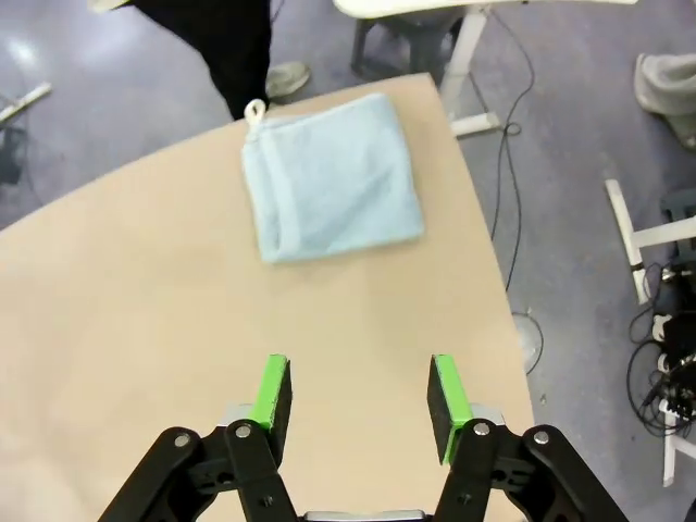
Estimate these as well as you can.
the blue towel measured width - 18.5 cm
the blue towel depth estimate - 42.5 cm
